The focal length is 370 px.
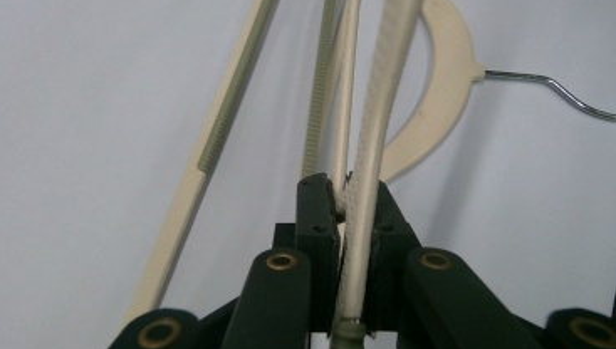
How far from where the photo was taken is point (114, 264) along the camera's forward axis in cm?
17.1

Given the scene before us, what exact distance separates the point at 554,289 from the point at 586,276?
1.2 centimetres

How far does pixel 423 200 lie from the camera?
6.10 inches

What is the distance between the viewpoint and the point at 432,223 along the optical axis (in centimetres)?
15.0

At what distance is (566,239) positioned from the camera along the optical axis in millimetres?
138

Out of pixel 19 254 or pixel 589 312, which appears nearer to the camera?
pixel 589 312

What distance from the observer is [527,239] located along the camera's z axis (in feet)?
0.46

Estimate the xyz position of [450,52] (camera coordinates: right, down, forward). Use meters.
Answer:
(0.070, -0.060, 0.181)

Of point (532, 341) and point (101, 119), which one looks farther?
point (101, 119)

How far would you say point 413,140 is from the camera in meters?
0.17

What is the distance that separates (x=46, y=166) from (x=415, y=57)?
0.21 meters

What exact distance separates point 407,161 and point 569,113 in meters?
0.07

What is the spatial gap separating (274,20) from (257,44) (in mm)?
18

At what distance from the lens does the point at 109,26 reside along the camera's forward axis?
0.24 m

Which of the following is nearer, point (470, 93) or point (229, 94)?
point (470, 93)

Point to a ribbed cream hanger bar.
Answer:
(380, 89)

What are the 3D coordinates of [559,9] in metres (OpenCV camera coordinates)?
(0.122, -0.080, 0.179)

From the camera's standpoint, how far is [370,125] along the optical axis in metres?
0.08
